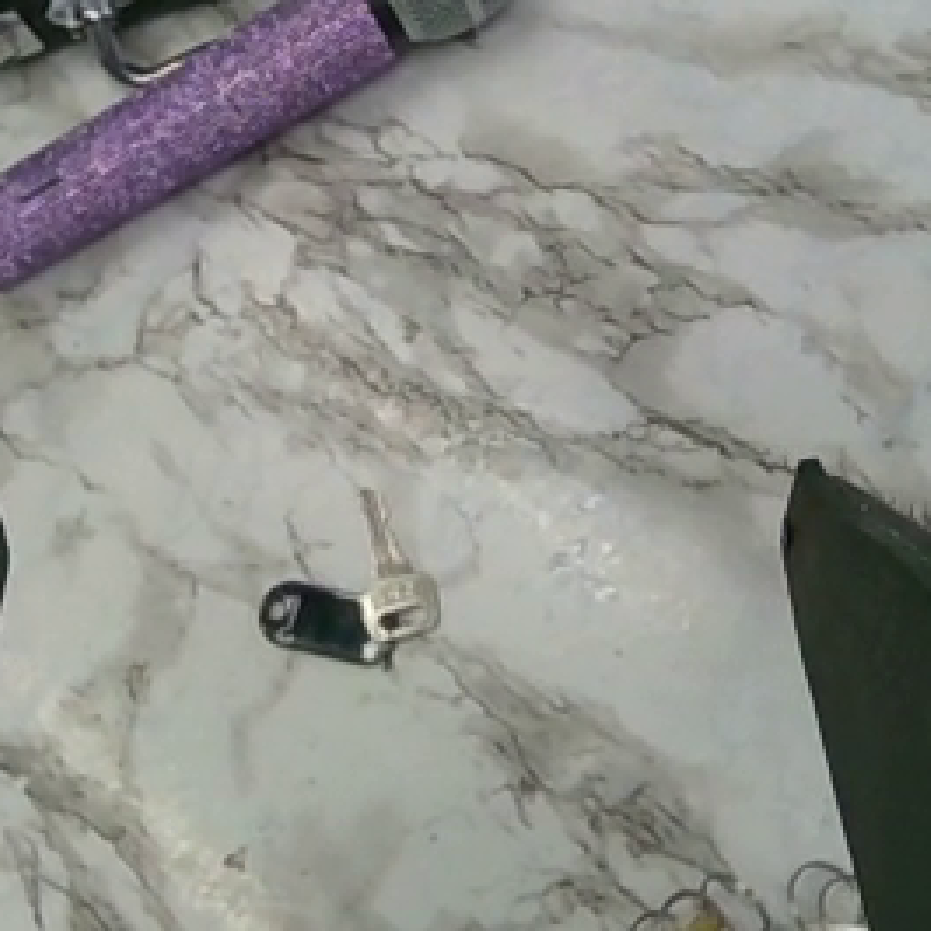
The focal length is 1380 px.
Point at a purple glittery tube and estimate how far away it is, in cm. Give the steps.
Position in the image: (316, 43)
Endpoints: (138, 91), (193, 180)
Size in pixels = √((193 − 138)² + (180 − 91)²) = 105 px
Real size ≈ 3.9 cm
Depth = focal length × real size ÷ size in pixels = 1380 × 3.9 ÷ 105 = 51.3 cm
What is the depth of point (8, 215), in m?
0.508
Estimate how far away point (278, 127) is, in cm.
51.5
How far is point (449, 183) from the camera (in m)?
0.507
